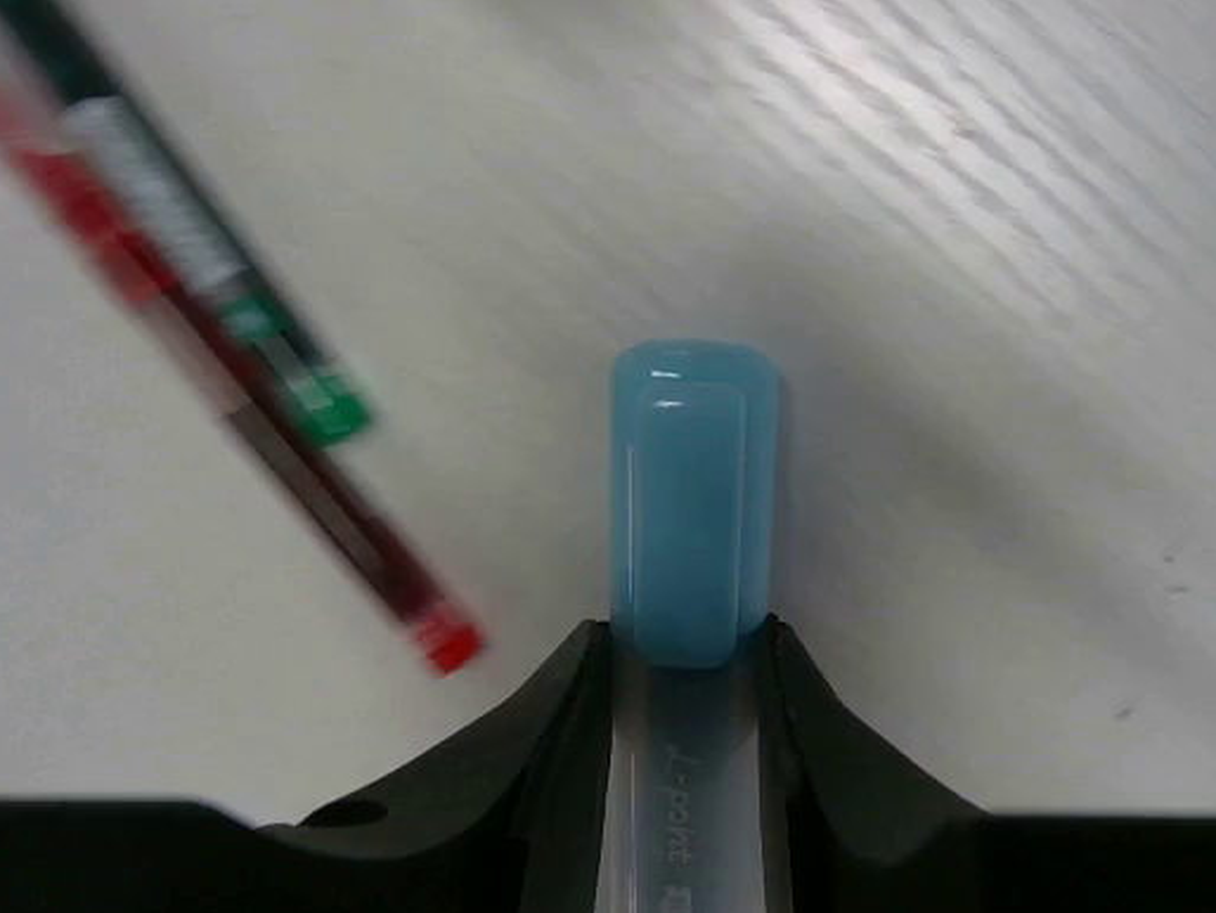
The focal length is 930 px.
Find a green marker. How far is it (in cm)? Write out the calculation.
Pixel: (105, 124)
Edge pixels: (135, 218), (188, 178)
Span in the image = sqrt((188 - 135)^2 + (218 - 178)^2) = 66 px
True span: about 1.0 cm
Depth = focal length * true span / span in the image = 930 * 1.0 / 66 = 14.1 cm
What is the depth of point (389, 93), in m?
0.14
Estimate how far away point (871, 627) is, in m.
0.16
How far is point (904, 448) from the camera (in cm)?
14.8
